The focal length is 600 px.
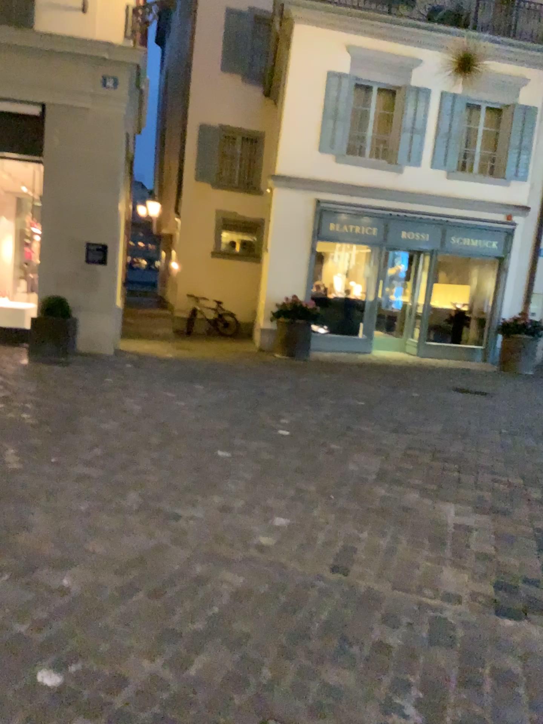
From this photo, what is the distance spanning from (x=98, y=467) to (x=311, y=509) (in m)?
1.36

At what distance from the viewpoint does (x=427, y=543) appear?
10.2 feet

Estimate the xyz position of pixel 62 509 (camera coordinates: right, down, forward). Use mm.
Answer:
(-1066, 793, 3072)

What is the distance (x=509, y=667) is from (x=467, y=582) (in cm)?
60

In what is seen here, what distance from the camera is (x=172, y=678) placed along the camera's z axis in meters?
1.87

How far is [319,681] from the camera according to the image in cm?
194

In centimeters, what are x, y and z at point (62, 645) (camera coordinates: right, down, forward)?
(-68, 95, 197)

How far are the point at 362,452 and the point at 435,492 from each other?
811 millimetres

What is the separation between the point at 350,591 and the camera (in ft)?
8.36

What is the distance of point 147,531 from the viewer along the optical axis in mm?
2910

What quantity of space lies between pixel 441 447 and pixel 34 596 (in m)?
3.53

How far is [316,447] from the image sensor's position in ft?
15.1

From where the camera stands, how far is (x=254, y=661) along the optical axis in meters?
2.01

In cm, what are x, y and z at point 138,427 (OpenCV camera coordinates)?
(-103, 57, 469)

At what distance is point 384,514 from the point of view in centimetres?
343

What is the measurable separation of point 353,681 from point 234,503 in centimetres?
153

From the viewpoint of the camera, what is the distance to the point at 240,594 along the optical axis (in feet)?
7.96
